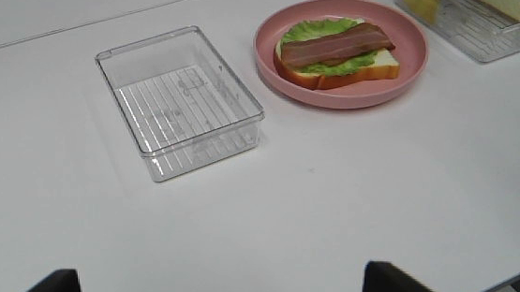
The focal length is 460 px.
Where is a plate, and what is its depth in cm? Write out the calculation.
Location: (364, 94)
Opposite edges: (255, 53), (427, 53)
Apparent size = 427 - 255 = 172 px
Physical size ~ 20.4 cm
Depth = focal length * physical size / apparent size = 460 * 20.4 / 172 = 54.6 cm
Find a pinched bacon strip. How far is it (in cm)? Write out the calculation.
Location: (334, 49)
Opposite edges: (283, 60), (384, 34)
Apparent size = sqrt((384 - 283)**2 + (60 - 34)**2) = 104 px
Physical size ~ 12.9 cm
Depth = focal length * physical size / apparent size = 460 * 12.9 / 104 = 57.1 cm
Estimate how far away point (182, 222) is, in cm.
44.1
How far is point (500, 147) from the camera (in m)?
0.484
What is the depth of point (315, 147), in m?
0.497
